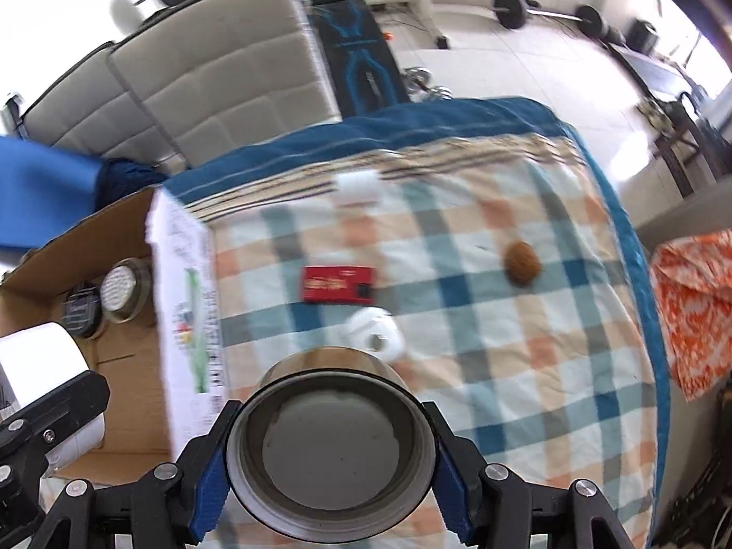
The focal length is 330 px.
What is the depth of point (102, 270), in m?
0.35
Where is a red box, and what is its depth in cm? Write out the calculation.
Position in the image: (325, 284)
Edge pixels: (303, 283), (372, 285)
Size in pixels = sqrt((372 - 303)**2 + (285 - 283)**2) = 69 px
True size ~ 6.6 cm
Distance = focal length * true size / size in pixels = 330 * 6.6 / 69 = 31.6 cm
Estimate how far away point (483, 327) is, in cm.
28.2
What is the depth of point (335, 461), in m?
0.09
